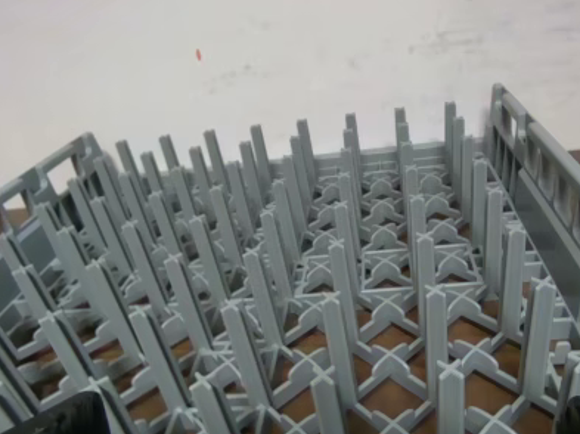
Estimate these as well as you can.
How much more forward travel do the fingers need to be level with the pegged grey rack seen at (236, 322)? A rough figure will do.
Approximately 6 in.
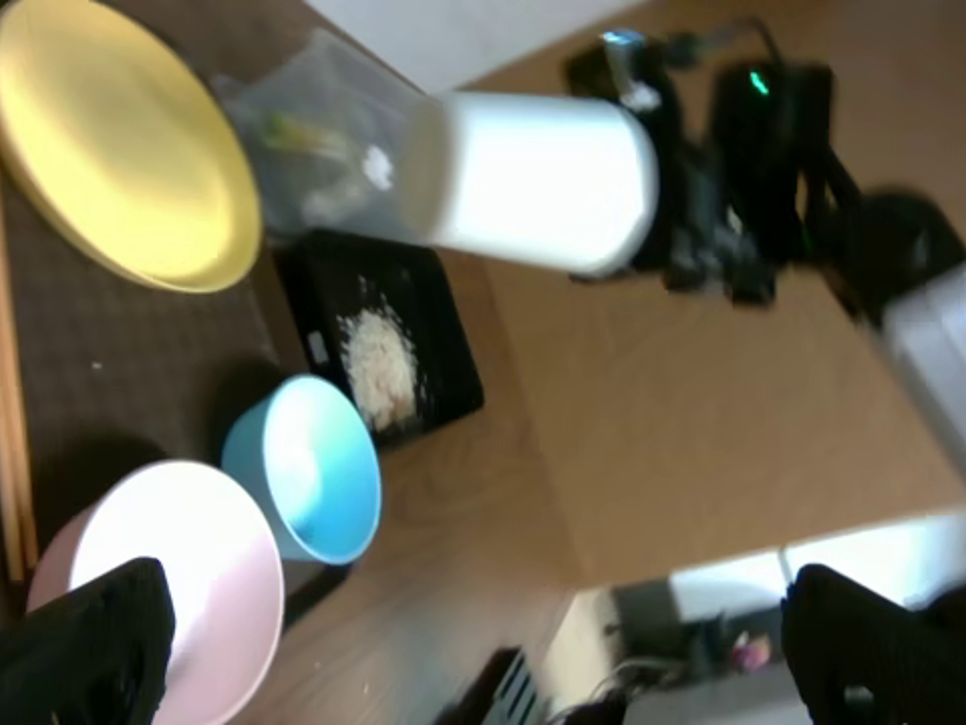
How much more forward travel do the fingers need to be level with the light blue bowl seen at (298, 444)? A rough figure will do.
Approximately 12 in.
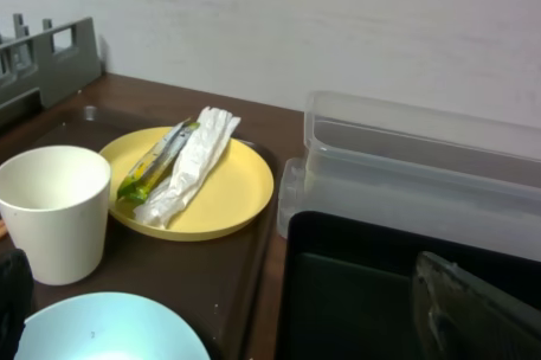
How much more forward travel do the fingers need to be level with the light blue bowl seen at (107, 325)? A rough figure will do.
Approximately 4 in.
